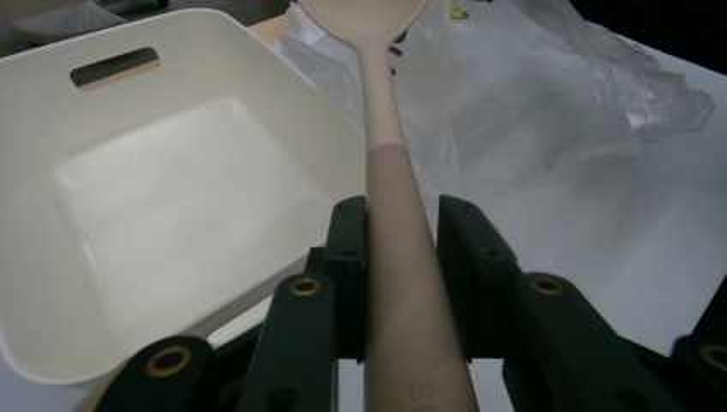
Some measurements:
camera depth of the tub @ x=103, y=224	12 inches
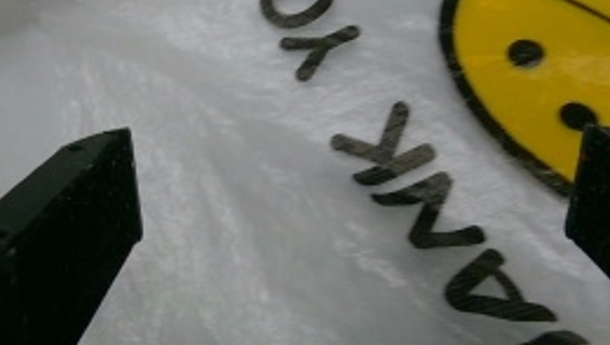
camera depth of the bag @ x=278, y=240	6 inches
